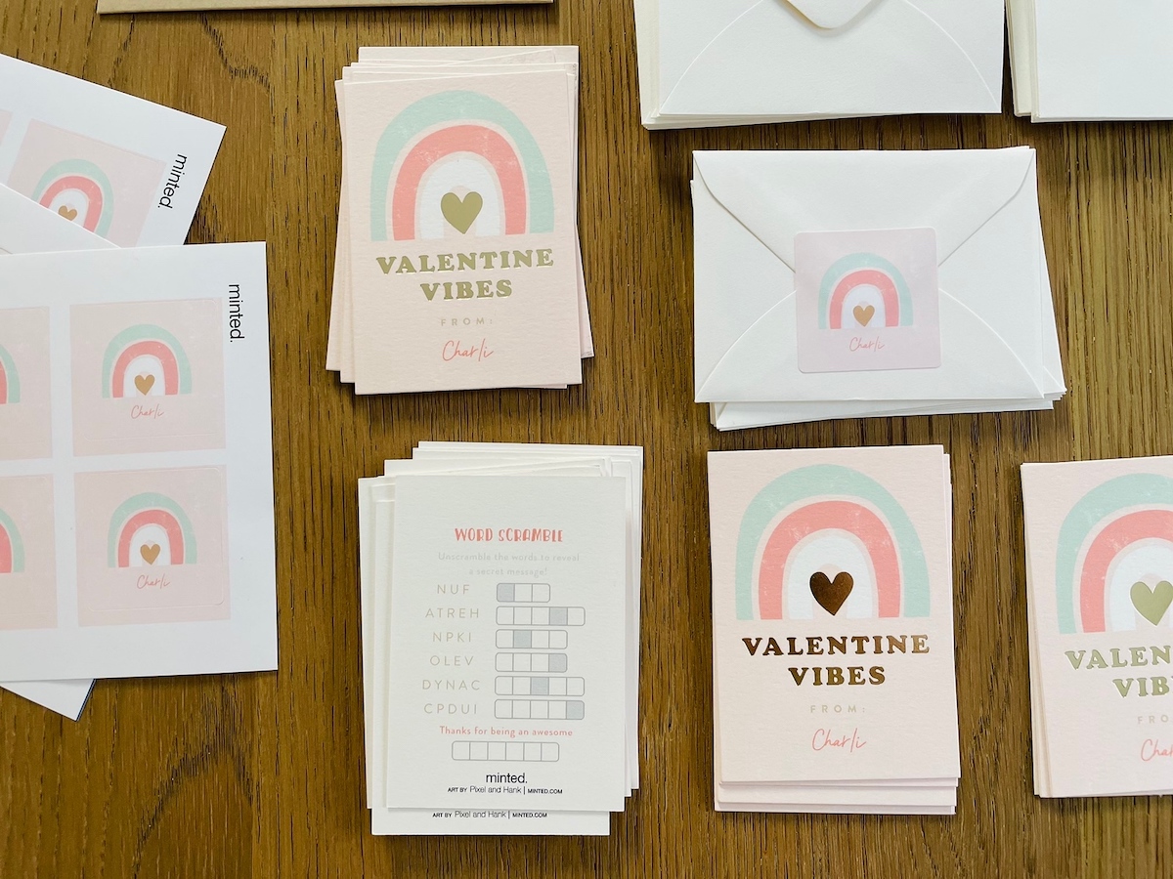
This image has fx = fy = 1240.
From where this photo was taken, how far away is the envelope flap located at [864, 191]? 0.330m.
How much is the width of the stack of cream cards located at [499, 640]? 0.073m.
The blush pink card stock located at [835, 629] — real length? 0.096m.
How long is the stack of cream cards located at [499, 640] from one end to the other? 0.103m.
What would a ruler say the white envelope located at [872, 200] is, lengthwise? 0.093m.
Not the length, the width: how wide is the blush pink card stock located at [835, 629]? 0.063m.
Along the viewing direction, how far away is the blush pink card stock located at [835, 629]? 0.332m.
